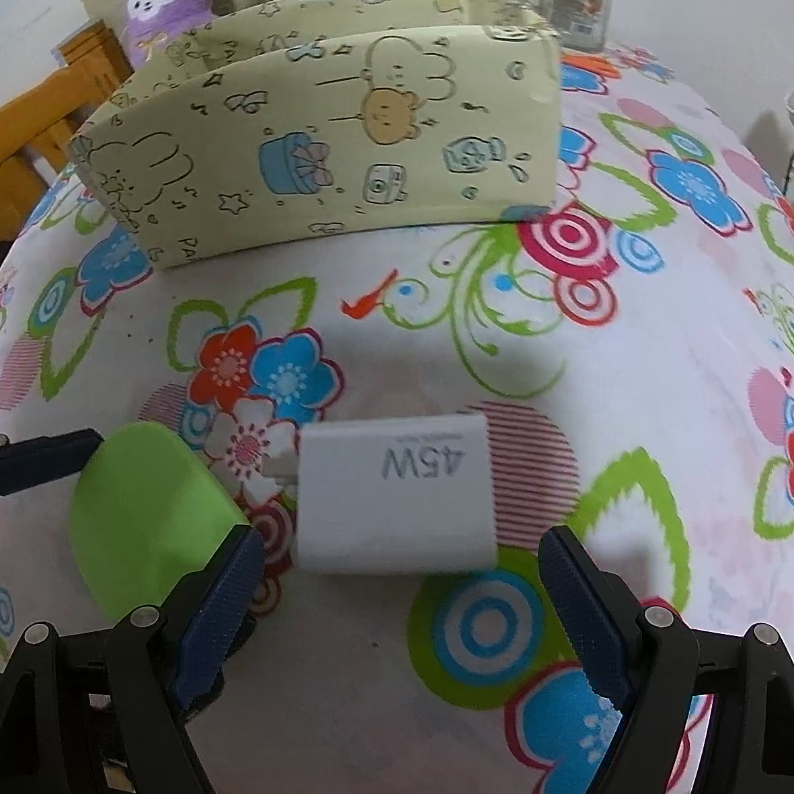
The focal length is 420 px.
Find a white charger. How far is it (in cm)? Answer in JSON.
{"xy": [394, 497], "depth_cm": 11.4}
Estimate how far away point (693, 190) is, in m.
0.18
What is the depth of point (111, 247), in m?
0.21
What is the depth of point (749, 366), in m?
0.14
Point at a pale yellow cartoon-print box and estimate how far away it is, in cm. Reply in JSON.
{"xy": [378, 102], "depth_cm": 11.2}
